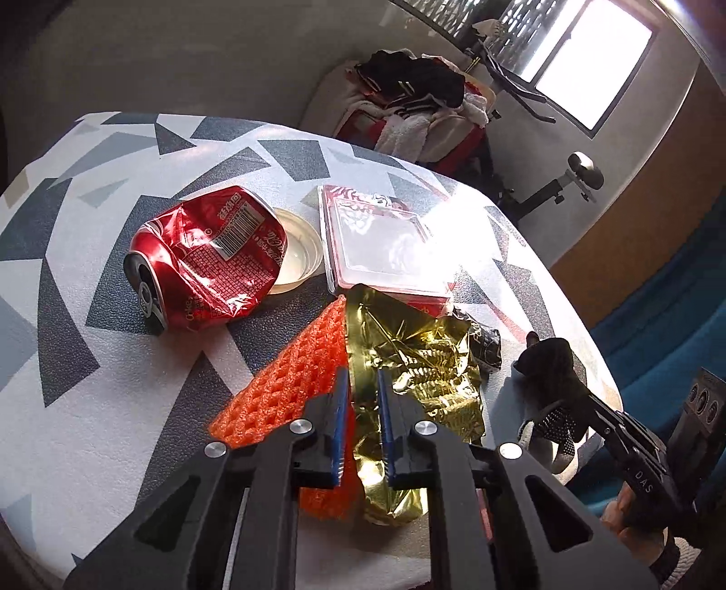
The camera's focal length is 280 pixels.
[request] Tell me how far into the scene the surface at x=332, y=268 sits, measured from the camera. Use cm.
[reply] Its depth is about 20.5 centimeters.
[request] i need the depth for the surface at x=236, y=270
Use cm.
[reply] The camera is 16.1 centimeters from the surface at x=236, y=270.
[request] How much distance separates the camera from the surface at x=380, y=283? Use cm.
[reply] Its depth is about 20.3 centimeters.
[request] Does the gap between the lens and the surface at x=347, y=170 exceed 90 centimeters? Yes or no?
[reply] no
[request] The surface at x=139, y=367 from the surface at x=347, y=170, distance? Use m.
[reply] It's about 0.353 meters.
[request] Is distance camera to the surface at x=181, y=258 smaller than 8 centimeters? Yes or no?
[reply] no
